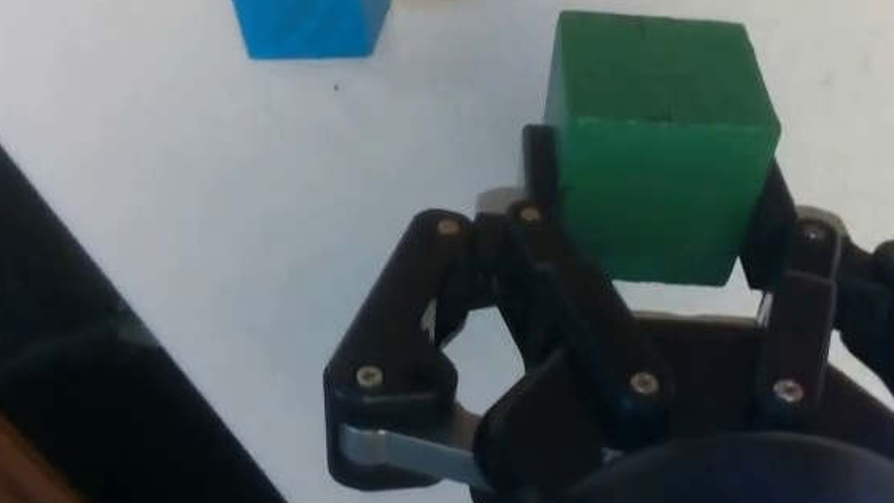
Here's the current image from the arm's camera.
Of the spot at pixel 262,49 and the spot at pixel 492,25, the spot at pixel 492,25 is lower.
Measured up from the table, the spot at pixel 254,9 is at 5 cm.
